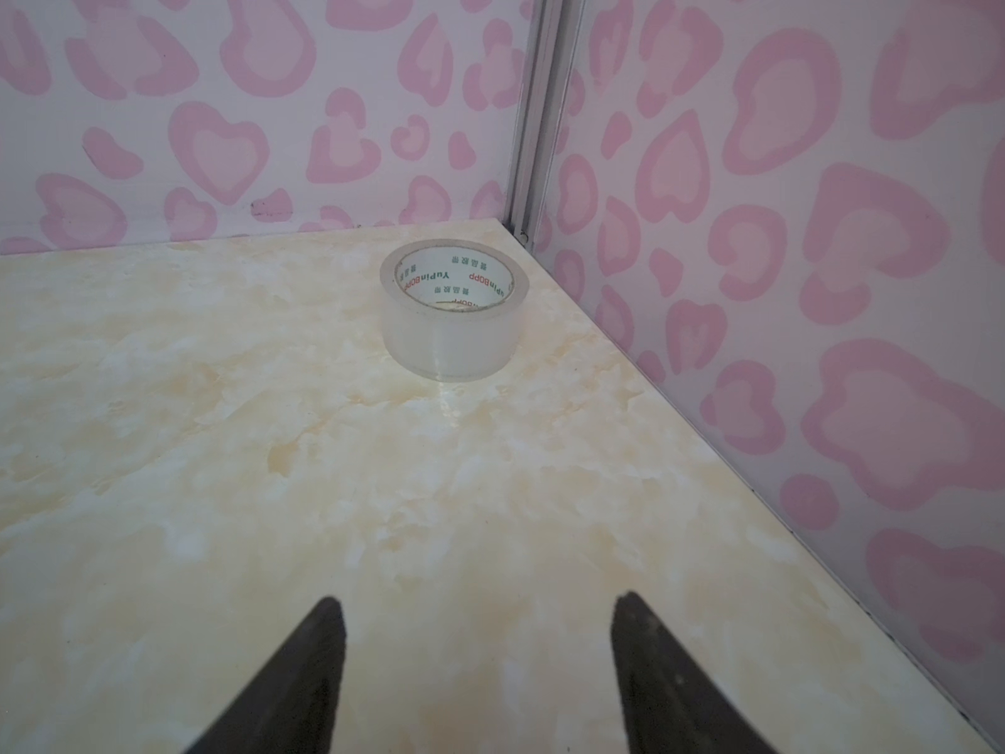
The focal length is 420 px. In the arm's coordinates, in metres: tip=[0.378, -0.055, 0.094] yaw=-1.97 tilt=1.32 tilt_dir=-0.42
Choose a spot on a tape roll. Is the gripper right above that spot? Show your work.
Tape roll: at (455, 289)
Going straight down, the gripper lands at: (450, 724)
Error right in the image ≈ -0.007 m
Error up in the image ≈ 0.255 m
Image right, in the arm's axes = (cos(yaw), sin(yaw)) = (cos(-1.97), sin(-1.97)) = (-0.389, -0.921)
Image up, in the arm's axes = (-sin(yaw), cos(yaw)) = (0.921, -0.389)
Move = error right × image right + error up × image up = -0.007 × (-0.389, -0.921) + 0.255 × (0.921, -0.389) = (0.238, -0.093) m
New position = tip + move = (0.378, -0.055) + (0.238, -0.093) = (0.616, -0.148) m
Distance to move = √(0.238² + (-0.093)²) = 0.256 m
Lined up (within 0.02 m)? 0.256 ≥ 0.02, so no
